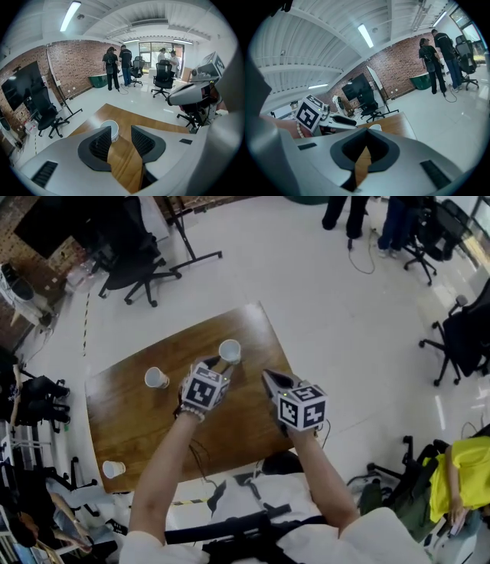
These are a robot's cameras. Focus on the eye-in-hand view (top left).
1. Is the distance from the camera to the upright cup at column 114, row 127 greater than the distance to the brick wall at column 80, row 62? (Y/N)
N
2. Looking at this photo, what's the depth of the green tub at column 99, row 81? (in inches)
Approximately 99.4 in
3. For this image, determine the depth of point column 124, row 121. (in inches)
Approximately 12.0 in
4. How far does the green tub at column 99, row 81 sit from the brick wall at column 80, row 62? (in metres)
Approximately 1.210 m
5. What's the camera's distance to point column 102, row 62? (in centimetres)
Approximately 191.6 cm
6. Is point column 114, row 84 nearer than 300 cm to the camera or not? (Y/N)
Y
